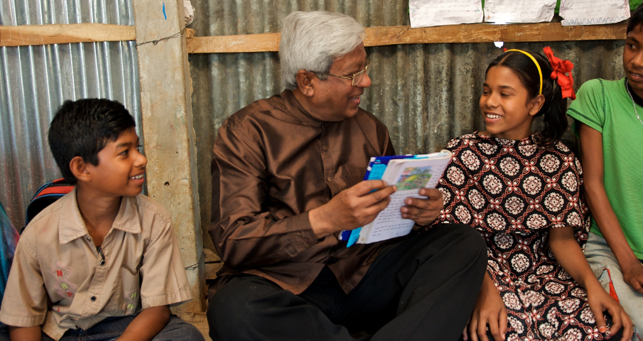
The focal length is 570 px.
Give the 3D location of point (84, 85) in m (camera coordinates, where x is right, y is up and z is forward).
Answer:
(-1.23, 0.44, 3.00)

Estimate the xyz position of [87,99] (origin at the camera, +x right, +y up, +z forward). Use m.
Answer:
(-0.89, 0.27, 2.19)

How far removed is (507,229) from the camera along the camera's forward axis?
2649 mm

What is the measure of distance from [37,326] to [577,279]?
227 centimetres

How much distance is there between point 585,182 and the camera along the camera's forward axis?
2785 mm

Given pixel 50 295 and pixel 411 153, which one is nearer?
pixel 50 295

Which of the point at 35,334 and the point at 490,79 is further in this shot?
the point at 490,79

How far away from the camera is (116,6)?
2.95 m

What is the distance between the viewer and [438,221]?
2.62 meters

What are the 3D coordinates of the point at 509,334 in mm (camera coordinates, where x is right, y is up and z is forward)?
(797, -699, 2385)

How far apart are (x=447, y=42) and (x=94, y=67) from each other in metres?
1.90

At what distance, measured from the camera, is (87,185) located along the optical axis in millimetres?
2186

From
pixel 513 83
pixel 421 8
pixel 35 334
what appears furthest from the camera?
pixel 421 8

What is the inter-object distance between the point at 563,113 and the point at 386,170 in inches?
48.1

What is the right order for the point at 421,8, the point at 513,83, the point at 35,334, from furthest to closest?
the point at 421,8 → the point at 513,83 → the point at 35,334

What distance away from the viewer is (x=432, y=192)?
2.22 m

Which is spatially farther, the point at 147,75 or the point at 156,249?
the point at 147,75

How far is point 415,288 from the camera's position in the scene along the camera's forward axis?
7.28ft

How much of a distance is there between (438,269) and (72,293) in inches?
56.0

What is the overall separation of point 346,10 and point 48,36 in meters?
1.54

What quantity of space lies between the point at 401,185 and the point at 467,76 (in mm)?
1441

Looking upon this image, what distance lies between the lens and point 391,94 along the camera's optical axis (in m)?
3.29

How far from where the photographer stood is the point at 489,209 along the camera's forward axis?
8.73 feet
